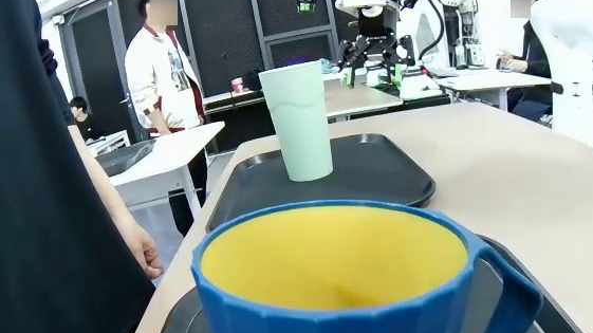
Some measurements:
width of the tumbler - 7.4 cm
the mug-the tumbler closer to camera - The mug
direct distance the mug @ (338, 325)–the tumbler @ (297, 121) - 45.1 cm
